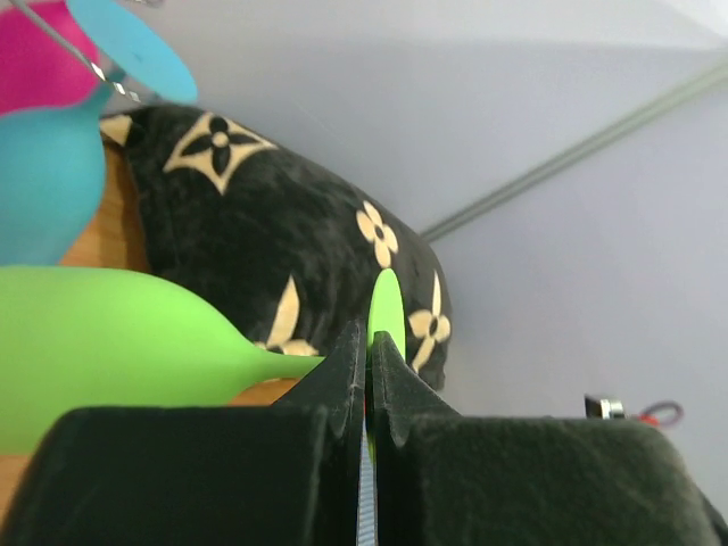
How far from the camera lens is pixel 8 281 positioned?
0.563 feet

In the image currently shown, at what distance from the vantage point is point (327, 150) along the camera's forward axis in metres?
0.796

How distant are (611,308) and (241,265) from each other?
717mm

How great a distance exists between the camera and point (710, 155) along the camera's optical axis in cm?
84.7

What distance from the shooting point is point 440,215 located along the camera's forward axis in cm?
108.1

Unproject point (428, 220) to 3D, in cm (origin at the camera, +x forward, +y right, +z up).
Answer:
(108.3, 13.9, 13.9)

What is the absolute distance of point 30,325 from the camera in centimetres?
16.1

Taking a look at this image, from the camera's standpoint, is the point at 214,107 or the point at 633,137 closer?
the point at 214,107

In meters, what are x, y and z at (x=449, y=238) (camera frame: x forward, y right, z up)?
(1.094, 0.194, 0.095)

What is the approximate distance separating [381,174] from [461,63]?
0.262 meters

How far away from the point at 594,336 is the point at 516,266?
0.709ft

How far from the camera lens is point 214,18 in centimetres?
55.0

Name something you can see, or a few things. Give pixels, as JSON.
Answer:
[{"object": "green glass", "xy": [115, 342]}]

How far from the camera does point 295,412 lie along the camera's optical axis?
0.116 ft

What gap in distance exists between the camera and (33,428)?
0.508 ft

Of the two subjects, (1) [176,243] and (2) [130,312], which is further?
(1) [176,243]

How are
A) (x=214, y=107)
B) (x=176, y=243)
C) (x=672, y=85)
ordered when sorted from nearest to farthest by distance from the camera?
(x=176, y=243)
(x=214, y=107)
(x=672, y=85)

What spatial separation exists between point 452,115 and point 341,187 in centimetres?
26.8
